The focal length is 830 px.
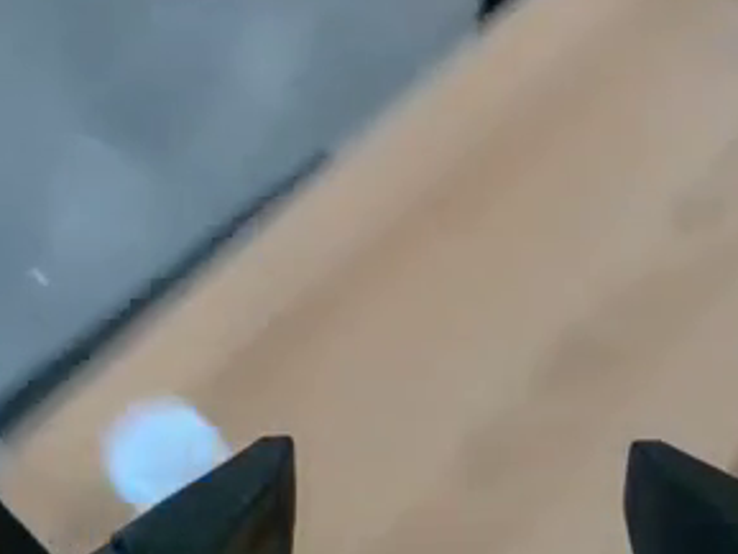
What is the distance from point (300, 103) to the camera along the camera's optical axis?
153.4 cm

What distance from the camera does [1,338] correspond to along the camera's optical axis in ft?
4.363

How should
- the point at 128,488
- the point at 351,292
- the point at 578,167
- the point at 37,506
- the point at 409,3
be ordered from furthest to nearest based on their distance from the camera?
the point at 409,3 → the point at 578,167 → the point at 351,292 → the point at 37,506 → the point at 128,488

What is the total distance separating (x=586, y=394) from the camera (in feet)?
1.009

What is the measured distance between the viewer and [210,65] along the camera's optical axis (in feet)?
5.121

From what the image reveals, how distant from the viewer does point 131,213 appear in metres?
1.429

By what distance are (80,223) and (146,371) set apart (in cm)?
118.9

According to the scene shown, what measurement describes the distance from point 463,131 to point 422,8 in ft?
4.465

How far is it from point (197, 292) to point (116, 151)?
1.238m

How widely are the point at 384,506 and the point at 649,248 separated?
5.93 inches

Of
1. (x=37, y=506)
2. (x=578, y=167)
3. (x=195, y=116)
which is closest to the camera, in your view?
(x=37, y=506)

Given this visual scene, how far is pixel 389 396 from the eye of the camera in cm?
30.4

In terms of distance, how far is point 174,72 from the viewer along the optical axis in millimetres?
1550

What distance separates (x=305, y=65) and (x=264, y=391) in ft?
4.400

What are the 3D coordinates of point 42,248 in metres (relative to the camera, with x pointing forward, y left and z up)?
(1.396, 0.540, 0.045)

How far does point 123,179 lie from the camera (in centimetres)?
145.4

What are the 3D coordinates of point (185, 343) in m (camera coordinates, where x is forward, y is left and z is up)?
(0.309, 0.068, -0.025)

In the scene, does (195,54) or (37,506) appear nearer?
(37,506)

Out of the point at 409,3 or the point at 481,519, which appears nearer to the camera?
the point at 481,519

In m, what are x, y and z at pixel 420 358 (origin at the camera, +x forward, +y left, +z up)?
(0.311, -0.019, -0.031)

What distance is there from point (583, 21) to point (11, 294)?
119.7cm

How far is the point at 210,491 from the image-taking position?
0.086 meters

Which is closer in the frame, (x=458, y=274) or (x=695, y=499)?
(x=695, y=499)
